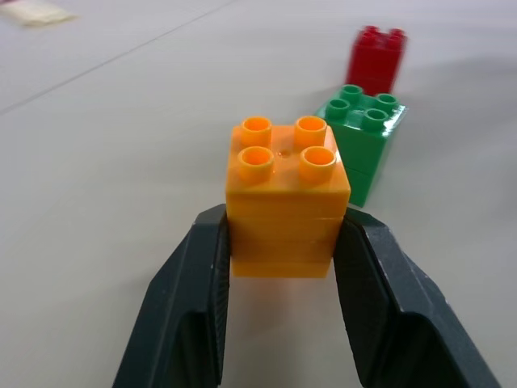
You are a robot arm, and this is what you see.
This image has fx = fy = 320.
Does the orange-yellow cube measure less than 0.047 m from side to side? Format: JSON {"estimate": true}
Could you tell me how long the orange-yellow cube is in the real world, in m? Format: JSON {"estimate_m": 0.049}
